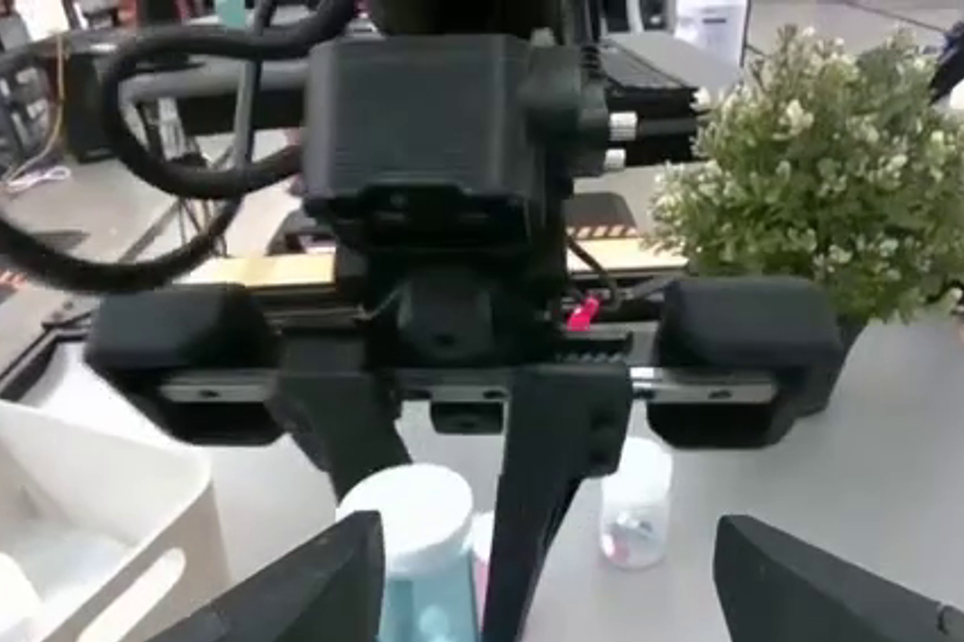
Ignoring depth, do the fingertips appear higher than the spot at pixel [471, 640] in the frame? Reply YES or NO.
YES

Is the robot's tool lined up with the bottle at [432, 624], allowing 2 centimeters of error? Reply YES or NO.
NO

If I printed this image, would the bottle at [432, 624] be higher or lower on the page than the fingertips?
lower

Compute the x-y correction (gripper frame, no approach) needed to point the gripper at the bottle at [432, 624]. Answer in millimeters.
left: 21 millimeters, down: 35 millimeters

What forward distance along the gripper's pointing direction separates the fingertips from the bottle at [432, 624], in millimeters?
28 millimeters

